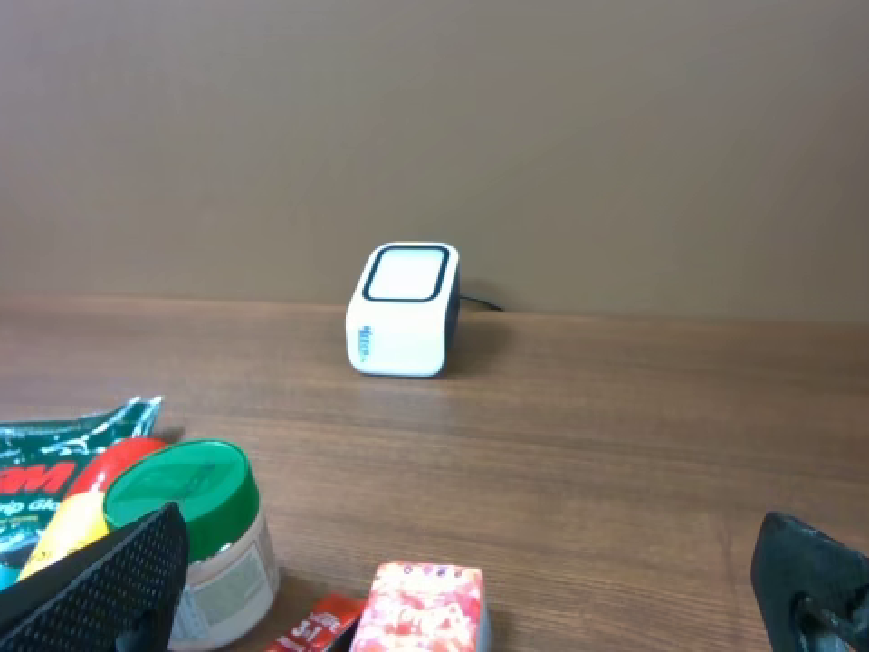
The white barcode scanner: left or right of the hand?
left
Is the separation between the bottle seen at column 75, row 527 and the tool tip below 60 centimetres?
yes
Operator check: the green lid left or right of TCP?
left
If the gripper moves 26 centimetres in the direction it points, is it still short of the green lid, or not?
no
What depth would a depth sensor at the camera report for the white barcode scanner? Measure in cm.
about 51.9 centimetres
